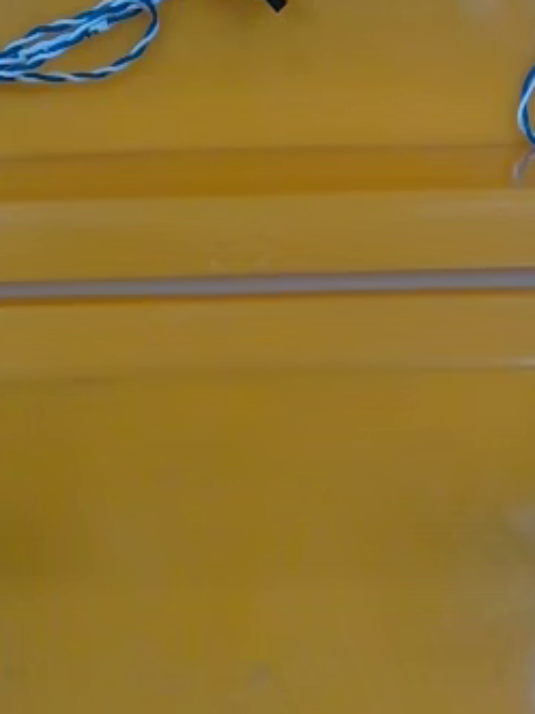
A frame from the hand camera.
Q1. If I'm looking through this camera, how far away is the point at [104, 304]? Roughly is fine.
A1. 159 mm

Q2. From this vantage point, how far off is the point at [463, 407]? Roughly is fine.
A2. 237 mm

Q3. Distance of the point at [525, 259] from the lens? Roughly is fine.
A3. 161 mm

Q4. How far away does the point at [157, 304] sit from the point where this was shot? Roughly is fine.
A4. 159 mm

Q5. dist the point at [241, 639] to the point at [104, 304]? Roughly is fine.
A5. 135 mm

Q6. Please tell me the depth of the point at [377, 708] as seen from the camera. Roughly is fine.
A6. 262 mm

